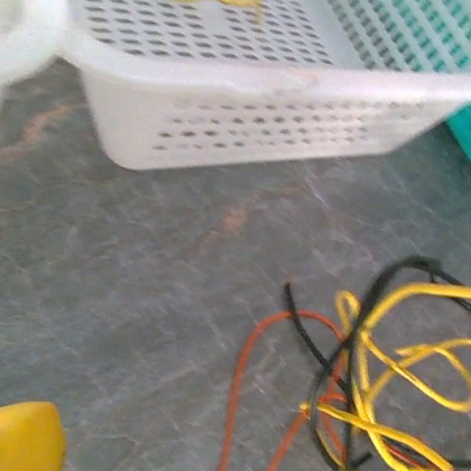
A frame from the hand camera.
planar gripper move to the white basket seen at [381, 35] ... right: 50 millimetres, then up: 41 millimetres
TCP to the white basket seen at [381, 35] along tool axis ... 328 millimetres
